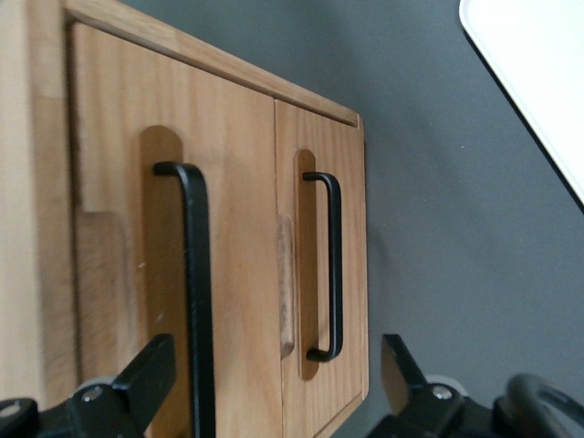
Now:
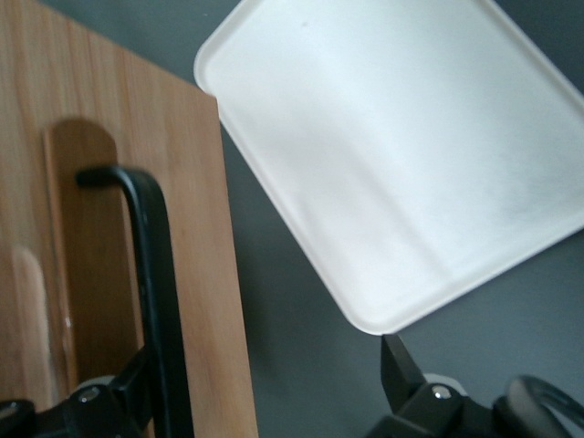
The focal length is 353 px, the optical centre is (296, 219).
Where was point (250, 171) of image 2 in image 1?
[534, 129]
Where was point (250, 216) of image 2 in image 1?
[523, 186]
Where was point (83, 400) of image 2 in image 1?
on the gripper
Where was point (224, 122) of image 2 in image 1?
[501, 66]
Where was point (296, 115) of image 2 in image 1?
out of view
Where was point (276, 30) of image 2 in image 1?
out of view
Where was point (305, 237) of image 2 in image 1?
out of view
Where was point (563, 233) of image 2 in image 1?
out of view
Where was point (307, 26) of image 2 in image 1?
out of view
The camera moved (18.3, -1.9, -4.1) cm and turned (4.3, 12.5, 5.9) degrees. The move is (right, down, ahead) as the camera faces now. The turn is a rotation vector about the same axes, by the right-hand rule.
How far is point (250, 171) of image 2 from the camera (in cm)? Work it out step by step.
In image 1: (534, 129)
Lens distortion: small
With the camera's turn undone = (534, 129) rotated by (-4.3, -12.5, -5.9) degrees = (425, 147)
Disparity in x = 425 - 250 = 175 px
Pixels from centre = 425 - 296 = 129 px
Depth = (focal length · move right - pixels from centre · move ahead) / disparity = (353 · 18.3 - 129 · (-4.1)) / 175 = (6459.9 - (-528.9)) / 175 = 6988.8 / 175 = 39.9 cm
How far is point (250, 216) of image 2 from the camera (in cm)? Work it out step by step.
In image 1: (523, 186)
Lens distortion: small
With the camera's turn undone = (523, 186) rotated by (-4.3, -12.5, -5.9) degrees = (423, 198)
Disparity in x = 423 - 250 = 173 px
Pixels from centre = 423 - 296 = 127 px
Depth = (focal length · move right - pixels from centre · move ahead) / disparity = (353 · 18.3 - 127 · (-4.1)) / 173 = (6459.9 - (-520.7)) / 173 = 6980.6 / 173 = 40.4 cm
